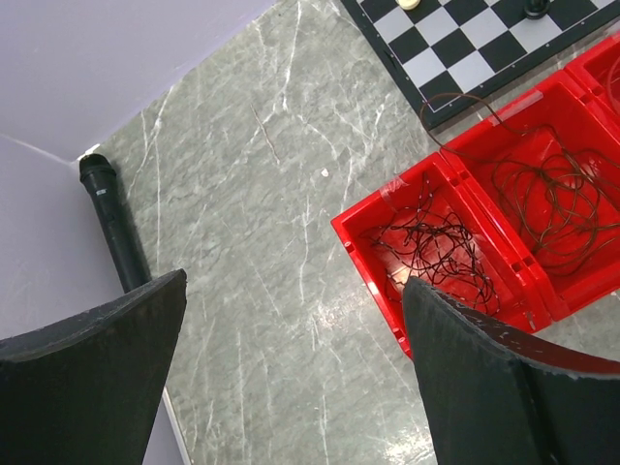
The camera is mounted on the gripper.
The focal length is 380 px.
Q1. From this vantage point, how far off is pixel (80,376)? Use centimeters. Just the number.
A1. 8.1

Q2. Estimate depth: pixel (319,326). Use centimeters. Just the number.
A2. 44.0

Q3. Estimate the depth separation of pixel (305,104) relative to pixel (419,417). Use centimeters. Just the number.
A3. 10.7

Q4. What depth does the camera see pixel (355,235) at? Use centimeters. Just the number.
A4. 38.7

Q5. please estimate depth for pixel (377,323)
Use centimeters. Just the number.
A5. 41.7

